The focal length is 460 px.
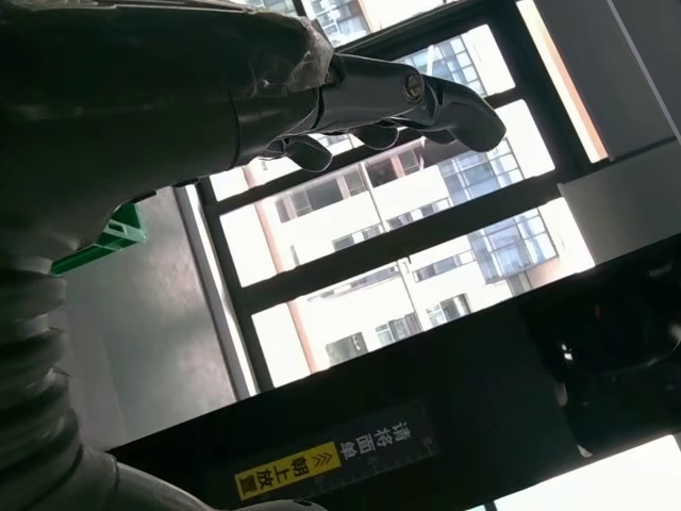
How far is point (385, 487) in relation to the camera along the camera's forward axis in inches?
13.30

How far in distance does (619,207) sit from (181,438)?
1709mm

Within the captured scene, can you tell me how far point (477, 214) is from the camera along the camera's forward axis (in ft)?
6.155

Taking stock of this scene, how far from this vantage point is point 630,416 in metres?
0.311

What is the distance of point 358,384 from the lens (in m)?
0.356

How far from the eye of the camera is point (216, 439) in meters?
0.369

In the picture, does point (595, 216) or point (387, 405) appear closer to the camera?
point (387, 405)

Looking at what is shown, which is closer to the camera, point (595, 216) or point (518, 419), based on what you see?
point (518, 419)

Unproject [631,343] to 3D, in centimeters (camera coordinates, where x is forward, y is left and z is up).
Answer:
(32.0, -21.4, -6.5)

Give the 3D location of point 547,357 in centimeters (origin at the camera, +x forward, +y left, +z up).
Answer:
(33.0, -15.4, -7.6)

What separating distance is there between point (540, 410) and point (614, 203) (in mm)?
1575

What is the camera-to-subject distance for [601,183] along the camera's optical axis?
163.8cm

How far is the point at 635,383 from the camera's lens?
31.4 centimetres

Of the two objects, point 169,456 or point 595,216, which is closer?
point 169,456

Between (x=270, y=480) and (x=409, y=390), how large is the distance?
127 millimetres

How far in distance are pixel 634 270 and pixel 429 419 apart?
0.192 meters

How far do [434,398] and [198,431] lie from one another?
19.0cm

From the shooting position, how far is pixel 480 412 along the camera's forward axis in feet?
1.093

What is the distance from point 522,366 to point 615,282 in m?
0.095

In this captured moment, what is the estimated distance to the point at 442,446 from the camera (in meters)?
0.335

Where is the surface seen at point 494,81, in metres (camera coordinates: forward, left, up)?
(1.915, -0.658, 0.745)
